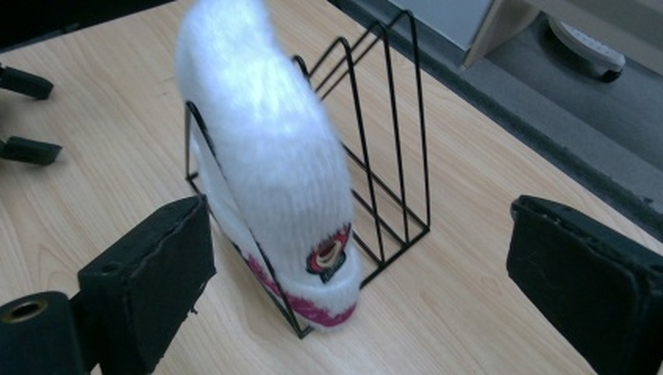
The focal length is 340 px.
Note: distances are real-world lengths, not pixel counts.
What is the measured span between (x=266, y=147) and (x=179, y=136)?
271mm

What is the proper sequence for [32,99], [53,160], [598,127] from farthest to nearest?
[598,127] > [32,99] > [53,160]

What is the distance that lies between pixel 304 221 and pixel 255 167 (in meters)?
0.04

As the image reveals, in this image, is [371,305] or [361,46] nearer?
[371,305]

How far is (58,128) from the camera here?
362 mm

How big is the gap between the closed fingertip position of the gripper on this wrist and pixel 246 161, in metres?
0.06

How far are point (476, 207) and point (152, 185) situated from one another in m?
0.33

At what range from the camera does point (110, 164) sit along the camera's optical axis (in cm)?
34.5

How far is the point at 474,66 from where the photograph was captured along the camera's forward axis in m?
1.46

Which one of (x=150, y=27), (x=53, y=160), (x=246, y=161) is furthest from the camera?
(x=150, y=27)

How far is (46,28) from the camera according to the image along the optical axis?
1.14m

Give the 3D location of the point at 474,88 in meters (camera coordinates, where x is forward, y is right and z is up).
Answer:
(1.382, 0.586, 0.404)

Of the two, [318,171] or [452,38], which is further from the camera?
[452,38]

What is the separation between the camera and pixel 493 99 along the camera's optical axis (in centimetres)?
135.8

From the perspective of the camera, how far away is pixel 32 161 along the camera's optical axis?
31.6 centimetres

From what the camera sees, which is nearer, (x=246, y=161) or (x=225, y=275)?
(x=246, y=161)

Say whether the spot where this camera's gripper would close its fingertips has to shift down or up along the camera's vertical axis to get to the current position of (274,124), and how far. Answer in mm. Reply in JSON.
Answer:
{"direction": "up", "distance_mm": 32}

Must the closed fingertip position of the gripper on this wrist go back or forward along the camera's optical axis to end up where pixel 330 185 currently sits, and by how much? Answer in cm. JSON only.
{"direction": "forward", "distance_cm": 4.4}

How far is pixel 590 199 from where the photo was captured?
377 millimetres

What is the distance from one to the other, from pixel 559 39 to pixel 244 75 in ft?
6.51

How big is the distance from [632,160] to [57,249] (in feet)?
5.46

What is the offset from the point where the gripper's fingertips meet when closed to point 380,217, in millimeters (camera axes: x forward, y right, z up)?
(226, 41, -24)

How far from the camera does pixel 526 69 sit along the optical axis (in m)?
1.48

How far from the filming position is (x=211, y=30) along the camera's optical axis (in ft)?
0.48

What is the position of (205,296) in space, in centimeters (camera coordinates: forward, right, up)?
(28.3, -10.5, -9.1)

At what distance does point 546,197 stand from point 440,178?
0.12 m

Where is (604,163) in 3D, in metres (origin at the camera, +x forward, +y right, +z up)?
(1.230, 0.997, 0.087)
